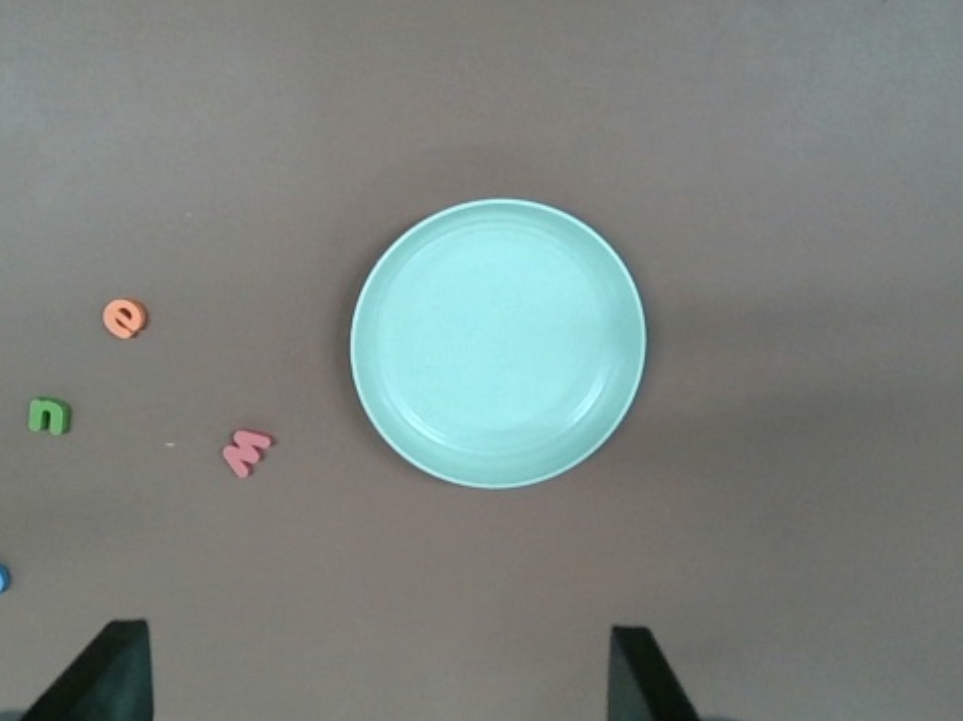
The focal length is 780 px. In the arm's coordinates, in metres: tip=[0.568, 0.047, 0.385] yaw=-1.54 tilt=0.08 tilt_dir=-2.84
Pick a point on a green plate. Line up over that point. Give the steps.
Green plate: pixel (498, 343)
Spot straight below the gripper: (405, 340)
Offset right in the image ~ 0.065 m
Offset up in the image ~ -0.003 m
Image right, in the arm's axes = (cos(yaw), sin(yaw)) = (cos(-1.54), sin(-1.54)) = (0.031, -1.000)
Image up, in the arm's axes = (-sin(yaw), cos(yaw)) = (1.000, 0.031)
Move = offset right * image right + offset up * image up = 0.065 * (0.031, -1.000) + (-0.003) * (1.000, 0.031) = (-0.001, -0.065) m
Target = tip + move = (0.568, 0.047) + (-0.001, -0.065) = (0.567, -0.018) m
Length of the move = sqrt((-0.001)**2 + (-0.065)**2) = 0.065 m
Lined up before the move (within 0.02 m)? 0.065 >= 0.02, so no
